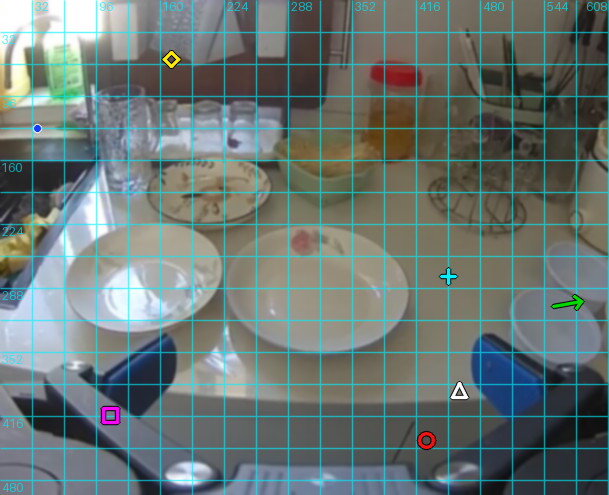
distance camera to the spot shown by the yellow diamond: 70.8 cm
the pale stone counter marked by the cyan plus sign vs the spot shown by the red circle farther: the pale stone counter marked by the cyan plus sign
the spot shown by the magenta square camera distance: 7.5 cm
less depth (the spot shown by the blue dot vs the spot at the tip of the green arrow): the spot at the tip of the green arrow
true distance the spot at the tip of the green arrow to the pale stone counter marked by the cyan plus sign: 18.1 cm
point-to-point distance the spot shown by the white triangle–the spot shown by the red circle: 7.7 cm
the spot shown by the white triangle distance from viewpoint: 43.9 cm
